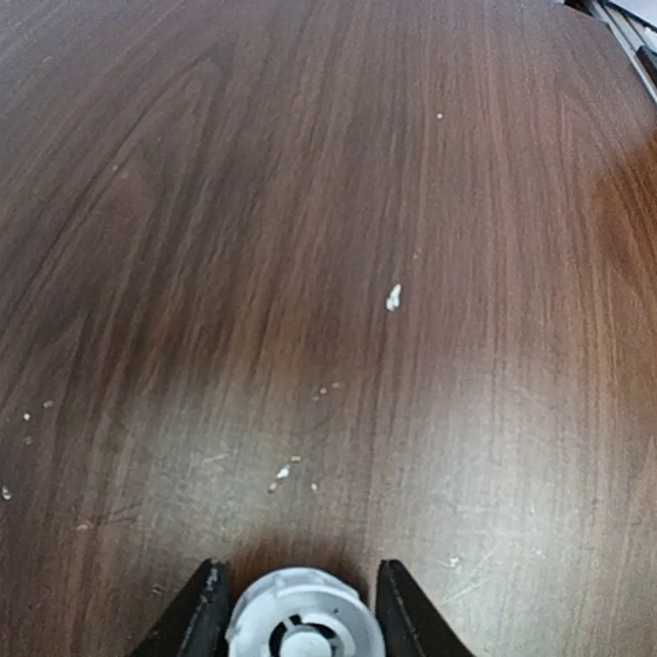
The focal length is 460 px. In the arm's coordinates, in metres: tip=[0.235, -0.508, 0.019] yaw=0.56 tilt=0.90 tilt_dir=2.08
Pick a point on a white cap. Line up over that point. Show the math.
White cap: pixel (300, 612)
Going straight down, the gripper lands at: (303, 581)
Gap right in the picture ≈ -0.001 m
Gap up in the picture ≈ -0.006 m
Picture right, in the arm's axes = (cos(yaw), sin(yaw)) = (cos(0.56), sin(0.56)) = (0.847, 0.531)
Picture up, in the arm's axes = (-sin(yaw), cos(yaw)) = (-0.531, 0.847)
Move = gap right × picture right + gap up × picture up = -0.001 × (0.847, 0.531) + (-0.006) × (-0.531, 0.847) = (0.002, -0.006) m
New position = tip + move = (0.235, -0.508) + (0.002, -0.006) = (0.237, -0.514) m
Distance to move = √(0.002² + (-0.006)²) = 0.006 m
Already lined up (within 0.02 m)? 0.006 < 0.02, so yes
